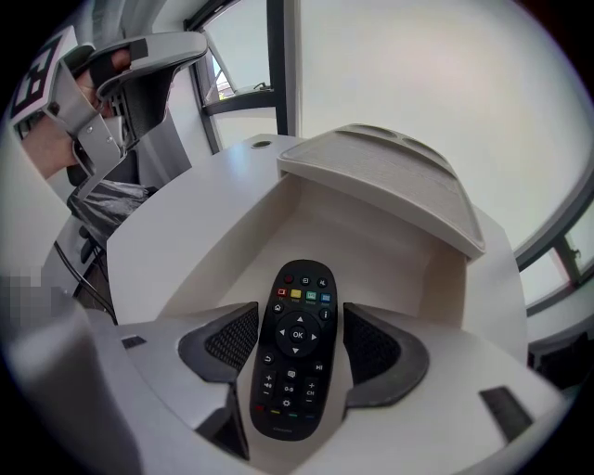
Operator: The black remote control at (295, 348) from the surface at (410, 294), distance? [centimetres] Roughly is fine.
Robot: The black remote control at (295, 348) and the surface at (410, 294) are 13 centimetres apart.
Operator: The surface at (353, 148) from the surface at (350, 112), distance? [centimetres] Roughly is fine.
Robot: The surface at (353, 148) and the surface at (350, 112) are 64 centimetres apart.
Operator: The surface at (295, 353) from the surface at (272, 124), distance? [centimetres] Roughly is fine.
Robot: The surface at (295, 353) and the surface at (272, 124) are 107 centimetres apart.
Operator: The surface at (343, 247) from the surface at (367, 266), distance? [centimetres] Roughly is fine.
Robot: The surface at (343, 247) and the surface at (367, 266) are 4 centimetres apart.
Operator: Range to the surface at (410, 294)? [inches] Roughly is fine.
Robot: The surface at (410, 294) is at a depth of 5 inches.
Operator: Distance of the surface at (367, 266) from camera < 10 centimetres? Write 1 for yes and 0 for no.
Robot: 0
